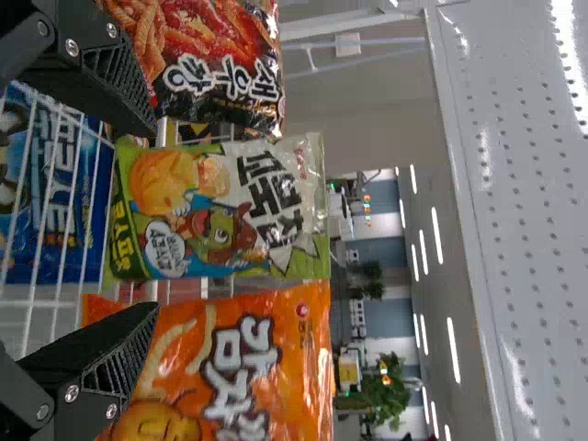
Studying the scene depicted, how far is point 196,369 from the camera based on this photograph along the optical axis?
30.4 cm

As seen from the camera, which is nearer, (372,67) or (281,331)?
(281,331)

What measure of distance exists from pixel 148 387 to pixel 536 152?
1.400ft

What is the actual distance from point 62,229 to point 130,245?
0.272 feet

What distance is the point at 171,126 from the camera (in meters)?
0.468

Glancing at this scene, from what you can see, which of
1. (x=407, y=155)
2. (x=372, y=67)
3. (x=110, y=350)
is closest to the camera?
(x=110, y=350)

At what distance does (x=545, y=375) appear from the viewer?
1.041ft

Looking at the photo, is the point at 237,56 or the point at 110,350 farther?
the point at 237,56

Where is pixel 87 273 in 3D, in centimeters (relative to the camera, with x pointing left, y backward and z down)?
(22.2, -38.0, 5.8)

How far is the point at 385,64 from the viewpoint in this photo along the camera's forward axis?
161.6 centimetres

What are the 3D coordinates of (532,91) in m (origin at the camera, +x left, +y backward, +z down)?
(-0.249, -0.382, -0.136)

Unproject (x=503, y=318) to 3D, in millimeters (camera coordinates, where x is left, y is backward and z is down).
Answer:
(-192, -335, 94)

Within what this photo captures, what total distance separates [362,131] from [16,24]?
1.857 meters

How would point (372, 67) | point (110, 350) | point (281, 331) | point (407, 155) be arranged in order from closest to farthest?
point (110, 350) → point (281, 331) → point (372, 67) → point (407, 155)

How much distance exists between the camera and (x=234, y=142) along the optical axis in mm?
393

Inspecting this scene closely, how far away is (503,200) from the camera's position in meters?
0.361

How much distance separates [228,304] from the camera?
0.327 metres

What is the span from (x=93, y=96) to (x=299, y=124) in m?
1.692

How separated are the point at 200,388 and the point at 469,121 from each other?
372 millimetres

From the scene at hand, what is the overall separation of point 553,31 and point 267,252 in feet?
1.295

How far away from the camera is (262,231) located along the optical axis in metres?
0.356

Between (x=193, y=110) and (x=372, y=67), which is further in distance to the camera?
(x=372, y=67)

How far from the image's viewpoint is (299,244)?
1.180ft
